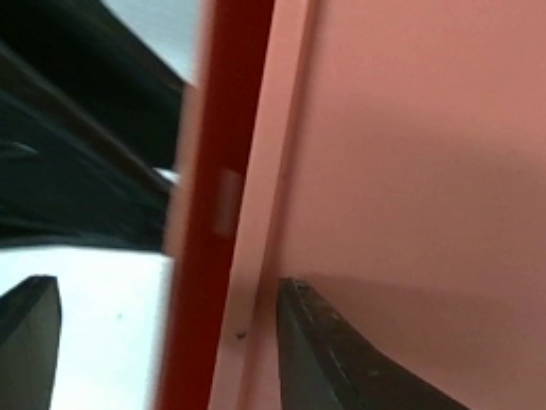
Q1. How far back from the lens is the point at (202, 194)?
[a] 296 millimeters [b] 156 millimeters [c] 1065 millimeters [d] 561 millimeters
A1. [b] 156 millimeters

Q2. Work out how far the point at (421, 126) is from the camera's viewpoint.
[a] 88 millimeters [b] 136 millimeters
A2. [b] 136 millimeters

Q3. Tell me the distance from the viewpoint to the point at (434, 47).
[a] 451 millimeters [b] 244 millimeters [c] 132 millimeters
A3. [c] 132 millimeters

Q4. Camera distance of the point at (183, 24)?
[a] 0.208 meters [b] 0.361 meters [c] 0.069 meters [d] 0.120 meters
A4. [b] 0.361 meters

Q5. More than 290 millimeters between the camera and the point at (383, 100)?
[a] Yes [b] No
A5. [b] No

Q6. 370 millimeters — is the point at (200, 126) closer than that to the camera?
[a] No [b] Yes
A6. [b] Yes

